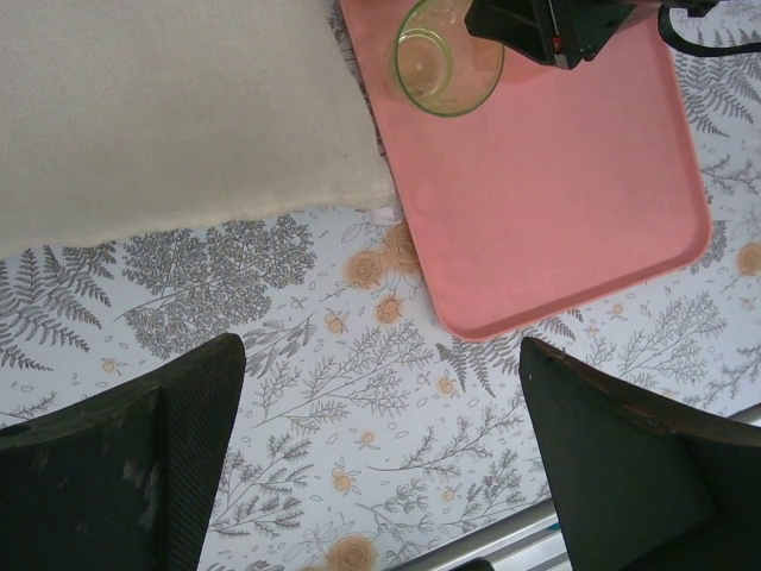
What's the depth to the pink tray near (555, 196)?
Answer: 401 millimeters
How far must I translate sideways so my jaws align with the pink tray?
Answer: 151 millimeters right
